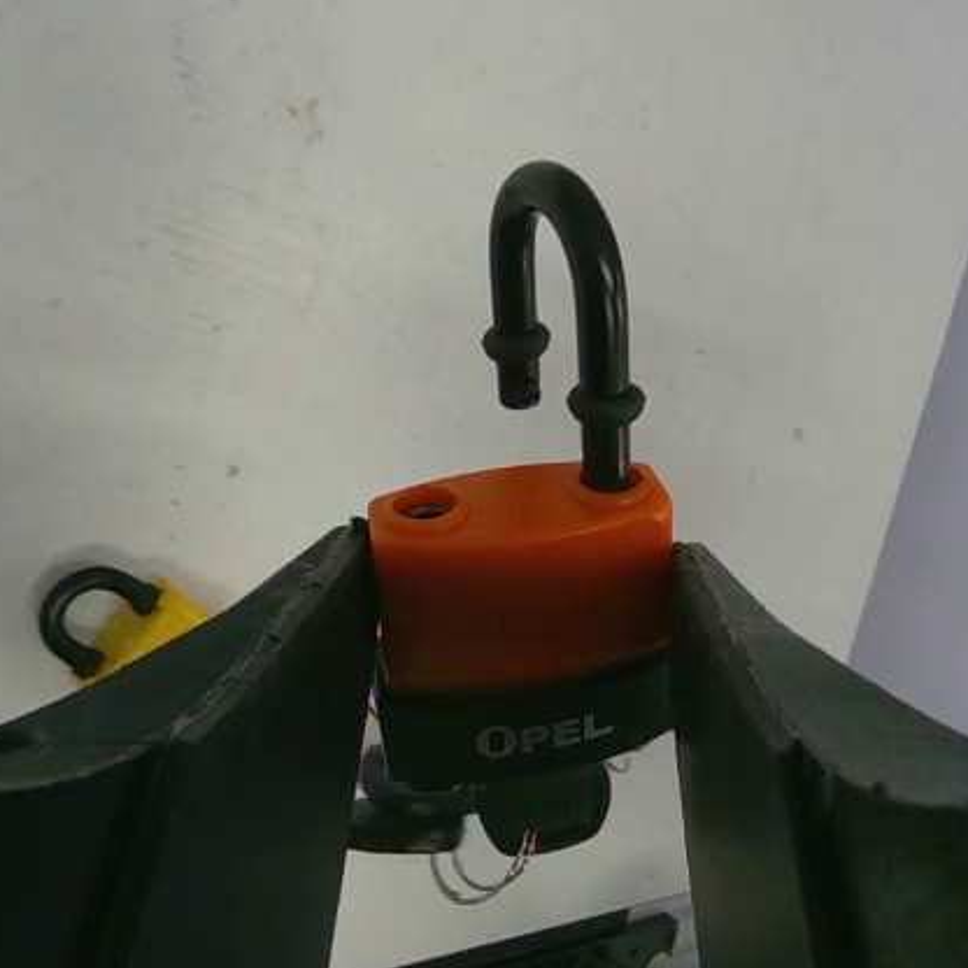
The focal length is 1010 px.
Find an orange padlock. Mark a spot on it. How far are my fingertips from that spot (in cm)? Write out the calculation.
Where the fingertips would meet: at (520, 555), depth ≈ 14.9 cm
Orange padlock: at (522, 550), depth ≈ 13.1 cm
Ahead = object depth - fingertip depth = 13.1 - 14.9 = -1.8 cm
Right of the fingertips ≈ 0.1 cm
Down from the fingertips ≈ -0.3 cm
Total distance = sqrt(ahead^2 + right^2 + down^2) = sqrt((-1.8)^2 + 0.1^2 + (-0.3)^2) = 1.8 cm
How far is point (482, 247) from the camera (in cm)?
42.7
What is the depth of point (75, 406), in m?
0.318
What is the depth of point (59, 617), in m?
0.317
